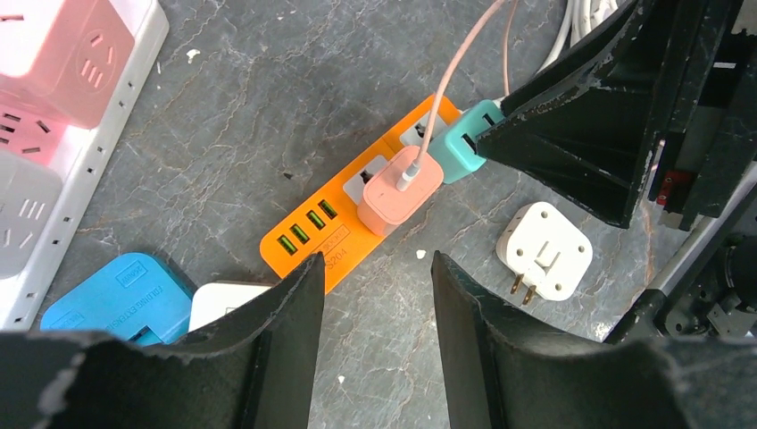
For a person standing where the camera is and facing the same way, which hand, left or right, is nearer to the loose white adapter at (544,249)?
Right.
Drawing a vertical divider line midway between the orange power strip at (311,237) and the teal plug at (460,142), which side of it is the orange power strip at (311,237) on, left or right?
Left.
From the camera's view, which side of the blue adapter at (116,296) should I push, right or left, to slide it toward the orange power strip at (311,237)?
Left.
Suppose the loose white adapter at (544,249) stays put and the pink plug at (397,192) gets nudged toward it. Seen from the camera, does the pink plug at (397,192) slide left or right?
Right.
Placing cropped thumbnails of the teal plug at (460,142) and the blue adapter at (116,296) side by side in their original left-to-right order, which would be at the right end, the teal plug at (460,142) or the blue adapter at (116,296)?
The teal plug.
